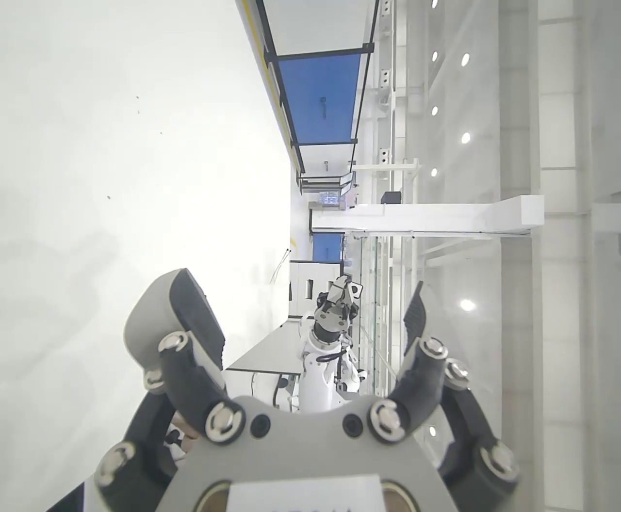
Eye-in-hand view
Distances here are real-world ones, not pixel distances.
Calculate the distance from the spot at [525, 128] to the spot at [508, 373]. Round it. Roughly 11 ft
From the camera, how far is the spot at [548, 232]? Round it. Roughly 8 ft
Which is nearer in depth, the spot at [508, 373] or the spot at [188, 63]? The spot at [188, 63]
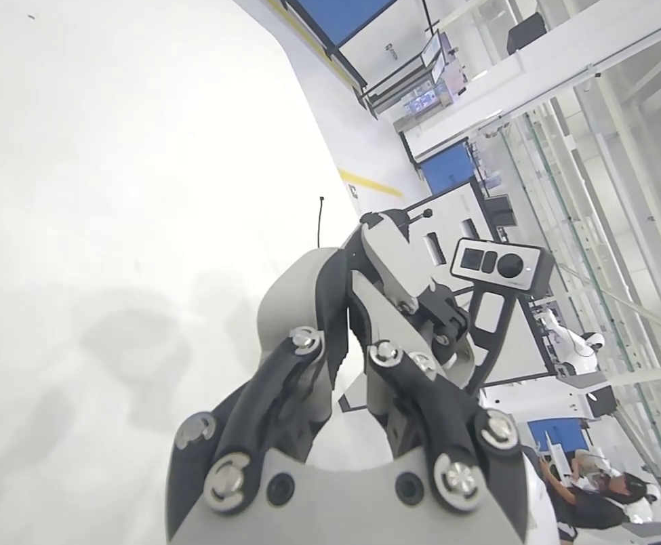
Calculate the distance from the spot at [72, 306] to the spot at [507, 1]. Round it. Roughly 19 ft
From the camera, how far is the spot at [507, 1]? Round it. Roughly 13 ft
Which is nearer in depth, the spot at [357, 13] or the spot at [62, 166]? The spot at [62, 166]
